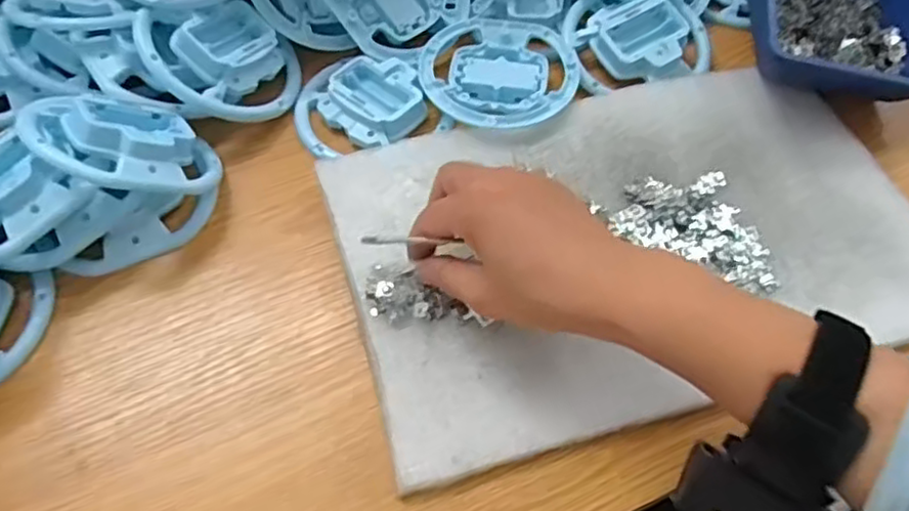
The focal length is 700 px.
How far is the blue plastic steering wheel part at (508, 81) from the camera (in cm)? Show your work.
Edges: (418, 73), (580, 73)
Physical size ≈ 11.0 cm
Size in the image = 580 - 418 = 162 px
Distance = focal length · physical size / size in the image = 700 · 11.0 / 162 = 47.5 cm
